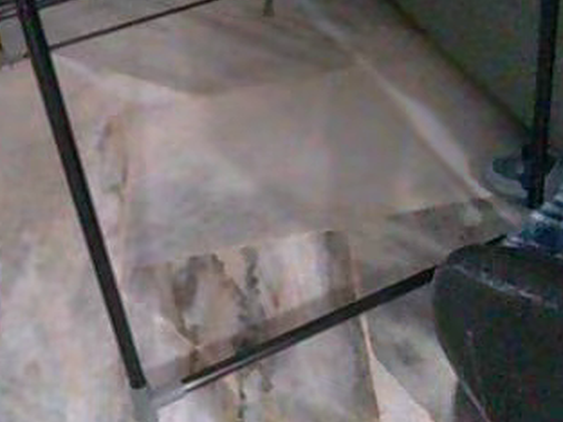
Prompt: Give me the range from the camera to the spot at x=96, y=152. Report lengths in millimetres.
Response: ~1012 millimetres.

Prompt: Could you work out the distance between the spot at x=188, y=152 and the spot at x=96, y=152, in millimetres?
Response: ~130 millimetres.

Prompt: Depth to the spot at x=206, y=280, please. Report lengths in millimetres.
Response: ~905 millimetres.

